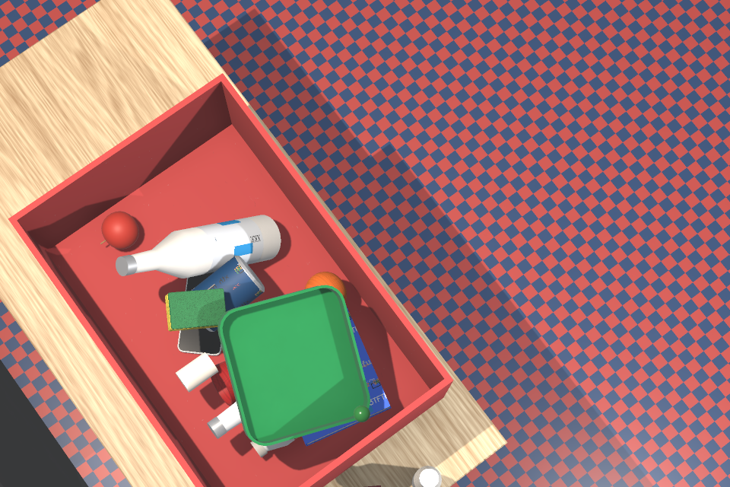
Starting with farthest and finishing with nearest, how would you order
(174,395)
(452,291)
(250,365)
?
(452,291) > (174,395) > (250,365)

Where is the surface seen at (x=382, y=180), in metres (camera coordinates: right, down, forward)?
(0.043, -0.150, 3.335)

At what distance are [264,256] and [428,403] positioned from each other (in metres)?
0.37

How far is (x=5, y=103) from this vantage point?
7.901 feet

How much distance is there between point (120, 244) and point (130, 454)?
34.3 cm

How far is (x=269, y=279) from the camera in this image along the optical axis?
2342 millimetres

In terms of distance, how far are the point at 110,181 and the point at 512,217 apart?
51.45 inches

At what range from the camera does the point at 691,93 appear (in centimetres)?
339.6

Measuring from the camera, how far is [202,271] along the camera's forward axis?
2.20m

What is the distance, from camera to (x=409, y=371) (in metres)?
2.31

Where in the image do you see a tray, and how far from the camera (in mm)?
[293, 364], 2162 mm

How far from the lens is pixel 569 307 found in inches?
128.82

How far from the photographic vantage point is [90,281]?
233.7 centimetres

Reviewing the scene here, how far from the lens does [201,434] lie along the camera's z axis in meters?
2.28

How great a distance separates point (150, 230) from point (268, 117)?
105.5cm

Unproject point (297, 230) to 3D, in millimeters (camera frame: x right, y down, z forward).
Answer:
(-114, -22, 2362)

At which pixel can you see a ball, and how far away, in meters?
(361, 413), 2.128 meters

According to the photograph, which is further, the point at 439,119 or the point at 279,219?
the point at 439,119

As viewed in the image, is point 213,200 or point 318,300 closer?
point 318,300
